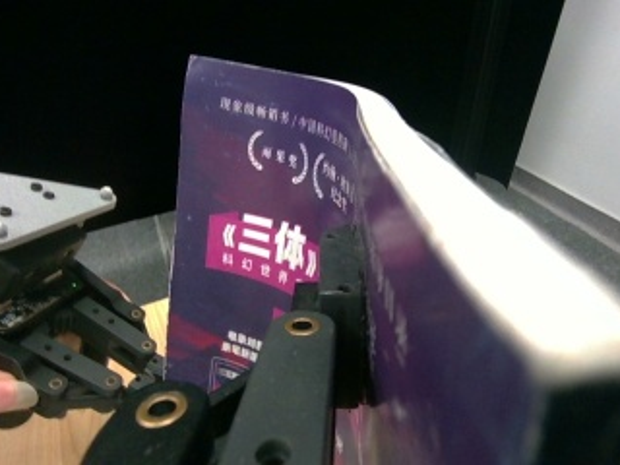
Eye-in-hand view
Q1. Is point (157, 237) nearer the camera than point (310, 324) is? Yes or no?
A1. no

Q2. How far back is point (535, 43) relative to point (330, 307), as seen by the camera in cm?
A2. That's about 111cm.

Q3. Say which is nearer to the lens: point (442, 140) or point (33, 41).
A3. It looks like point (33, 41) is nearer.

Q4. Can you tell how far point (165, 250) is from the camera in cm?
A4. Point (165, 250) sits about 146cm away.

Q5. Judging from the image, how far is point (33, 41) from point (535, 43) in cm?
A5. Approximately 131cm.

